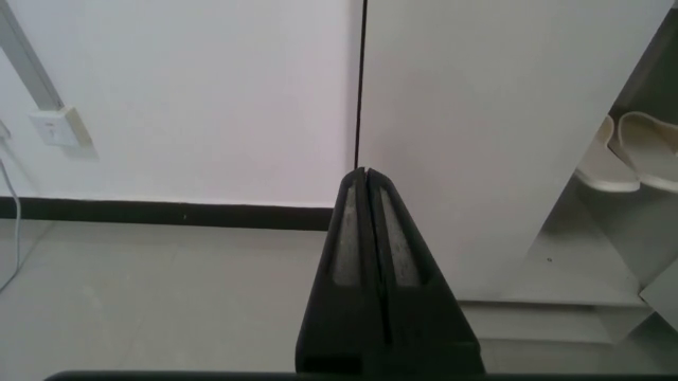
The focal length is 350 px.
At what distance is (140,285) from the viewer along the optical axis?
2.332 ft

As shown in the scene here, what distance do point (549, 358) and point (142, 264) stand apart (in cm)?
83.3

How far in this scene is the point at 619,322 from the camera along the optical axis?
0.600 metres

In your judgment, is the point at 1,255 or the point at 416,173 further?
the point at 1,255

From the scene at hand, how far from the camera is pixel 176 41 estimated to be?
22.10 inches

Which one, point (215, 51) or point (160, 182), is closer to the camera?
point (215, 51)

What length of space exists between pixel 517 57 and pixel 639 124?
0.324 meters

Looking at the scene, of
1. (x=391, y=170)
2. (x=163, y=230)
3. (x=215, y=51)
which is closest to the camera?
(x=391, y=170)

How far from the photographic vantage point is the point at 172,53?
57.3cm

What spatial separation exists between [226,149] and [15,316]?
1.694ft

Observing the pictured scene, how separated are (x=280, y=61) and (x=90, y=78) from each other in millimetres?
346

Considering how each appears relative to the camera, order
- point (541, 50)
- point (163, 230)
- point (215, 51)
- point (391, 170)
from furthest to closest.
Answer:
point (163, 230) > point (215, 51) > point (391, 170) > point (541, 50)

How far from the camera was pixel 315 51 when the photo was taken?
22.15 inches

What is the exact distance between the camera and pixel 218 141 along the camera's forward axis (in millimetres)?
684

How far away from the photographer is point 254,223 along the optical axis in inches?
32.01

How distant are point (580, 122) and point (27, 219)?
113.3 cm

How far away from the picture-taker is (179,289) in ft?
2.307

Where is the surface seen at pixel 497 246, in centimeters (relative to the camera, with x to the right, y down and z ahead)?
(21.0, 6.6, 45.4)

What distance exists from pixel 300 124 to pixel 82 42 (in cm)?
38.5

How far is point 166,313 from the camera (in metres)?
0.664

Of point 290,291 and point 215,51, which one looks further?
point 290,291

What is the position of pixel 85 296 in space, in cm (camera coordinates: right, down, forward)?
(-51.3, 20.4, 69.0)

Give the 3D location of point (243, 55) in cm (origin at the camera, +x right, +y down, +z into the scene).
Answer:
(-15.9, -23.4, 57.2)
